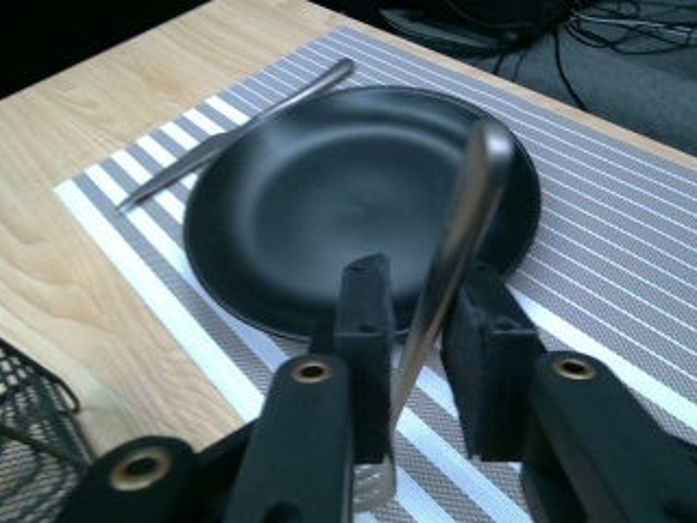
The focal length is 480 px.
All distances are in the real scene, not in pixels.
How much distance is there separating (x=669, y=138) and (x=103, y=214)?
1.422 metres

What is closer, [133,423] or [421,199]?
[133,423]

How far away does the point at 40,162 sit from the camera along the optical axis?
1.298 ft

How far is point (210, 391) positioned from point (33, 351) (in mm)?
114

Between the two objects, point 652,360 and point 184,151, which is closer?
point 652,360

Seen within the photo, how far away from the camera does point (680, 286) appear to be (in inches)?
9.58

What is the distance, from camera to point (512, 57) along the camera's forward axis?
5.139 feet

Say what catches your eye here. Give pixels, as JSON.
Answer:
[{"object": "silver fork", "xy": [475, 173]}]

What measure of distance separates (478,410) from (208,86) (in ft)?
1.396

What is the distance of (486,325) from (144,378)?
23.2 centimetres

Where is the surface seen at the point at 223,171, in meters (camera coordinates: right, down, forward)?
(-0.082, -0.060, 0.318)

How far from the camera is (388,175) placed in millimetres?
314

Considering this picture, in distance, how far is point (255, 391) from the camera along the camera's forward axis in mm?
245

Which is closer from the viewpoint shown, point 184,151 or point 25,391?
point 25,391

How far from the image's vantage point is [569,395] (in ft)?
0.202

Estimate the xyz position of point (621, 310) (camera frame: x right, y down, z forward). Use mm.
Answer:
(144, 26, 241)

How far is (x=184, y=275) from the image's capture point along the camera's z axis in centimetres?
30.0

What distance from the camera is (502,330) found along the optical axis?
7.3 centimetres
